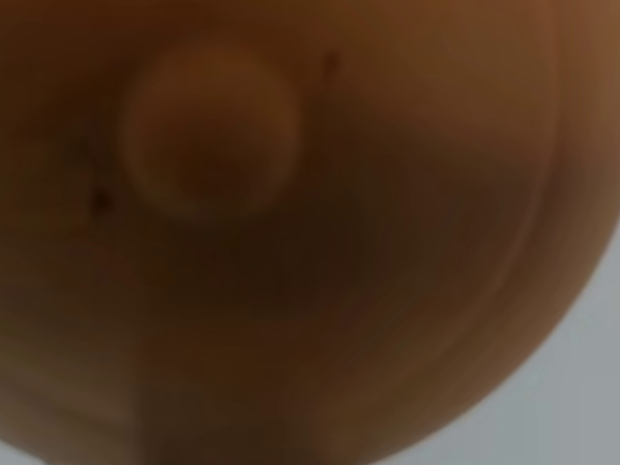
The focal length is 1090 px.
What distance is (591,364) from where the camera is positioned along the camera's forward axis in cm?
45.1

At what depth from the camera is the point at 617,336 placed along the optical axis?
44.5 centimetres

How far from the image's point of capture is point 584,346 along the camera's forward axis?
1.479 feet

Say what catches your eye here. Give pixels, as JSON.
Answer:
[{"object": "brown teapot", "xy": [204, 149]}]

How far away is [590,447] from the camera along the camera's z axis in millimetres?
457

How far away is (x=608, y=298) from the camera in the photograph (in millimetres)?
444
